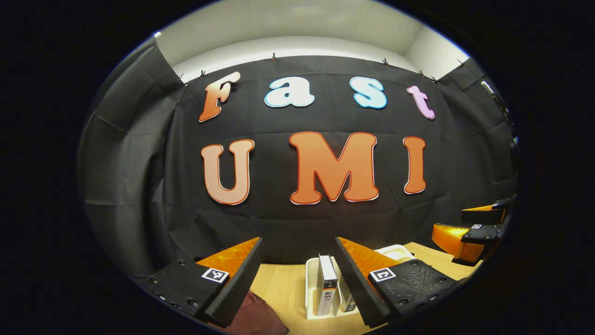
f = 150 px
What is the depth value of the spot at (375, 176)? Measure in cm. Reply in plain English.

45.7 centimeters, roughly.

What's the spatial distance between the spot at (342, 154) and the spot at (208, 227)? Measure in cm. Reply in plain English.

Somewhere around 60.2 centimeters.

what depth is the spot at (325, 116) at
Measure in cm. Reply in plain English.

The camera is 47.2 centimeters from the spot at (325, 116).

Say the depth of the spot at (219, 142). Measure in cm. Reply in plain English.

Approximately 50.7 centimeters.

